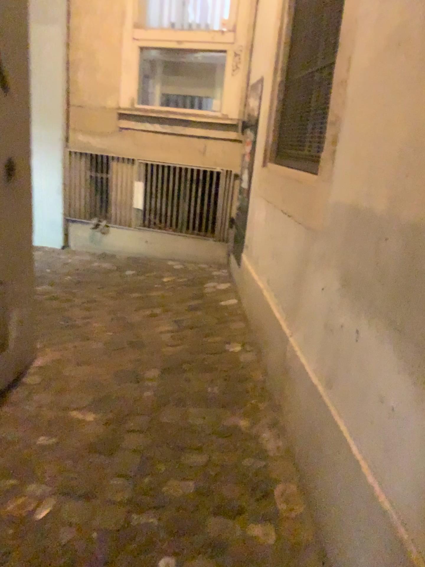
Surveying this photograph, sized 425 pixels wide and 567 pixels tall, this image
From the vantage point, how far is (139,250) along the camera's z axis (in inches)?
161

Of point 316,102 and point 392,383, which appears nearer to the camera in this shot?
point 392,383

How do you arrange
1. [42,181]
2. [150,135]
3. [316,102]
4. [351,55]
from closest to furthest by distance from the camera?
[351,55] → [316,102] → [150,135] → [42,181]

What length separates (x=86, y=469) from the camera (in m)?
1.57

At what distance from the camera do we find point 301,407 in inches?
61.2

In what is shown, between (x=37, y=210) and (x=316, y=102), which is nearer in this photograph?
(x=316, y=102)

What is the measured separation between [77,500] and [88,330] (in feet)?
4.03

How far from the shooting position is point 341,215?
1.37m

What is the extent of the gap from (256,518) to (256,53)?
113 inches

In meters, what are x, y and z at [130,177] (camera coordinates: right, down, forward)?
(-0.70, -0.86, 4.00)

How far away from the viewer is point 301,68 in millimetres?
2248

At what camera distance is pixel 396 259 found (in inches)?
41.5

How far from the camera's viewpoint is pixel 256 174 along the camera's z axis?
2.81 m

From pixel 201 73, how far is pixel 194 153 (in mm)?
657

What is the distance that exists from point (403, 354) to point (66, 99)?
12.5 feet

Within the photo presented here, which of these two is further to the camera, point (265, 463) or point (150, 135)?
point (150, 135)

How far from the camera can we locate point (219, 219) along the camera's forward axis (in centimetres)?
385

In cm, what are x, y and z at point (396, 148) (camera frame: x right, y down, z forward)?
(43, -30, 108)

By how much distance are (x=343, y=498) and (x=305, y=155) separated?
138cm

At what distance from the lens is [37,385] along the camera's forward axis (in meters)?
1.99

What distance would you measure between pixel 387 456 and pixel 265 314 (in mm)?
1211

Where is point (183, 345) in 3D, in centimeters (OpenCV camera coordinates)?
(-15, 36, 249)

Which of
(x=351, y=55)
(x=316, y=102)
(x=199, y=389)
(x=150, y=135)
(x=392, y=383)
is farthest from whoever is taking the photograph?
(x=150, y=135)
